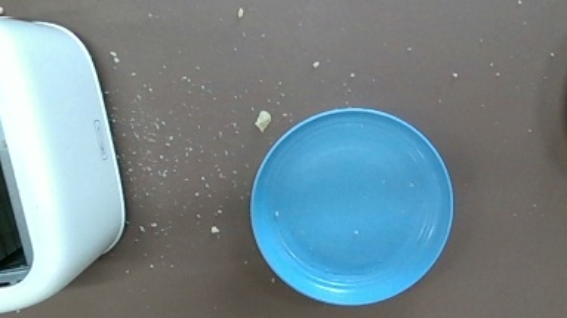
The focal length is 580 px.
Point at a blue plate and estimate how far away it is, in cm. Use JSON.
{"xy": [353, 193], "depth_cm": 57.5}
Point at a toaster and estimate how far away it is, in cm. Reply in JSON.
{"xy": [5, 89], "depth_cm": 40.1}
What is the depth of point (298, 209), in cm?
57.7
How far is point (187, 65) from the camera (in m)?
0.556
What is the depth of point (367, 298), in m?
0.578
